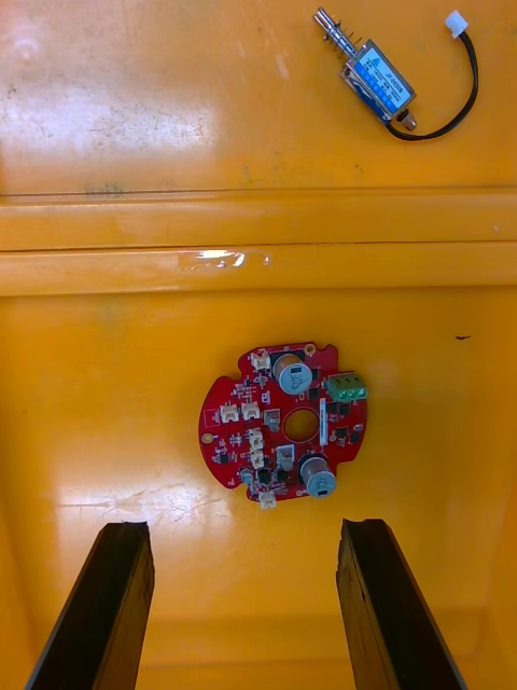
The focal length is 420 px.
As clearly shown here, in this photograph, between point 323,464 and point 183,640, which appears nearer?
point 323,464

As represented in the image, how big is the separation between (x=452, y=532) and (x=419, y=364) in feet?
0.381

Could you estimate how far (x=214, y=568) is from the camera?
0.866 feet

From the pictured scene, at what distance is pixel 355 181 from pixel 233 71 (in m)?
0.073

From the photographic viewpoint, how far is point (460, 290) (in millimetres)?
214

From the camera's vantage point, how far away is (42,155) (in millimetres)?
194

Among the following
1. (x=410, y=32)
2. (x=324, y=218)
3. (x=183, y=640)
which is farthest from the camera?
(x=183, y=640)

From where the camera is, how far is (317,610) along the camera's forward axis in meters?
0.276

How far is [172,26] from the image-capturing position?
18.0 centimetres

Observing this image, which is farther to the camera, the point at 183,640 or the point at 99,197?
the point at 183,640

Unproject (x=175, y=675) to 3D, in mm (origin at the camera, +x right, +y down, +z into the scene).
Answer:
(-50, 232, 285)

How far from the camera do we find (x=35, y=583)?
26.7 cm

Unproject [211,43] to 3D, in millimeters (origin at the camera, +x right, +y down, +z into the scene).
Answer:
(-16, -126, 182)

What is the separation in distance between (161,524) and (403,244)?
0.210 meters

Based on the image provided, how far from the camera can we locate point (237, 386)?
214 mm

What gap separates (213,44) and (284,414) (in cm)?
17.6

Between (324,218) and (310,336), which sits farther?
(310,336)

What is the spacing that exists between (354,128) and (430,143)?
0.118 feet

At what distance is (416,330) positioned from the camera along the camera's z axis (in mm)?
220

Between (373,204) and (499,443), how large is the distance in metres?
0.179

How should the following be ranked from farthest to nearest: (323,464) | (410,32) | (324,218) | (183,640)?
1. (183,640)
2. (323,464)
3. (410,32)
4. (324,218)

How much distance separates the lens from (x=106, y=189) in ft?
0.652

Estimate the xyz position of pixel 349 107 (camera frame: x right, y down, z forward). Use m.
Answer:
(0.046, -0.102, 0.189)
